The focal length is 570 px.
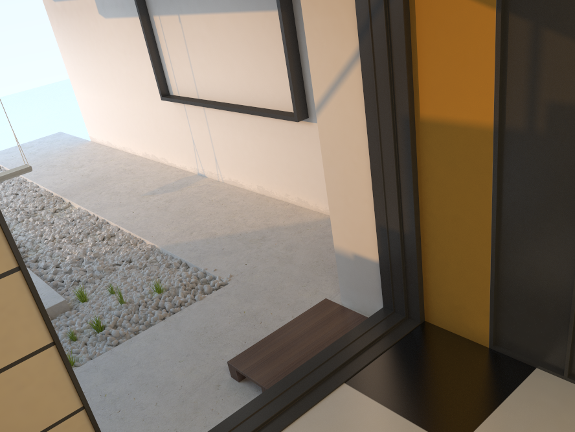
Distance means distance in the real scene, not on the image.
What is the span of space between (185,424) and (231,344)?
0.61 m

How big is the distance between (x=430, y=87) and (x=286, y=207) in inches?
100

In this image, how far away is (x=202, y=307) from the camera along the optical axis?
353 centimetres

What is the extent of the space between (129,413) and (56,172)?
4.57 metres

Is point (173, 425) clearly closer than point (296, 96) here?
Yes

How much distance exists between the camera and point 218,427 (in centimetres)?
237

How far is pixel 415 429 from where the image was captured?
2.18 metres

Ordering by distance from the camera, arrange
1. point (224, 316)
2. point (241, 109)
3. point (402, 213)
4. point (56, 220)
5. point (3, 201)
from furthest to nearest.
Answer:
point (3, 201), point (56, 220), point (241, 109), point (224, 316), point (402, 213)

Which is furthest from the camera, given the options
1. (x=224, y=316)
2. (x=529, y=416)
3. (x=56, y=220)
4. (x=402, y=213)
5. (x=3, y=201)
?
(x=3, y=201)

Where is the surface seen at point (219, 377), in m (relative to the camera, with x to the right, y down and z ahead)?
(-0.35, 0.83, 2.88)

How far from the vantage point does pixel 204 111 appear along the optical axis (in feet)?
17.2

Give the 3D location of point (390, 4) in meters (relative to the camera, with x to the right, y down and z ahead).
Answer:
(0.39, -0.79, 2.25)

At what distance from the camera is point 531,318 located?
234 cm

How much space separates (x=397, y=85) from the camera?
2.36 metres

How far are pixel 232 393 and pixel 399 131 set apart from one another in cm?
146

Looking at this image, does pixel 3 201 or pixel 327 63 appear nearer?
pixel 327 63

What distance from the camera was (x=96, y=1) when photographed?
6017 mm

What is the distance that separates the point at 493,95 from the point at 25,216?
4797mm

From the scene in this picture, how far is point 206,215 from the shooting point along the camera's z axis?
484cm

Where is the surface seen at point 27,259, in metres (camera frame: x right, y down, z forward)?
(-2.13, 0.36, 4.74)

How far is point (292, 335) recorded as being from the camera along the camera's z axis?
2945 mm

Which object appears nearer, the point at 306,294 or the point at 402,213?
the point at 402,213

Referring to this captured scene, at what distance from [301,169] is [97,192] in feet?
7.89
